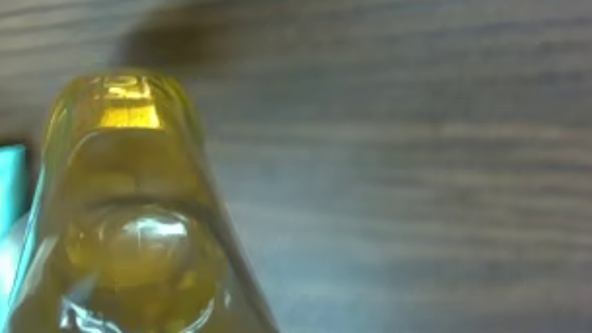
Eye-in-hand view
Operator: Point x=456, y=275 is how far from the camera? Reply in plain English.
Robot: Depth: 25.1 cm.
Operator: Point x=250, y=141 is less than 30 cm from camera, true?
Robot: Yep
Operator: Report the point-to-point distance between point x=250, y=141 and point x=452, y=226. Reply in plain English.
Robot: Close to 7.8 cm.
Operator: Camera distance of point x=228, y=92? Reply in plain English.
Robot: Roughly 22.3 cm.
Operator: What distance separates point x=456, y=205 from the camera? Reply in plain English.
Robot: It's roughly 24.0 cm from the lens.
Operator: What depth would a depth sensor at the camera report for point x=452, y=226? Reply in plain English.
Robot: Looks like 24.3 cm.
Operator: Estimate depth: point x=289, y=145. Reply in plain English.
Robot: Looks like 23.1 cm.
Operator: So how far away from us is point x=577, y=158 in this picture? Reply in plain English.
Robot: Approximately 23.2 cm.
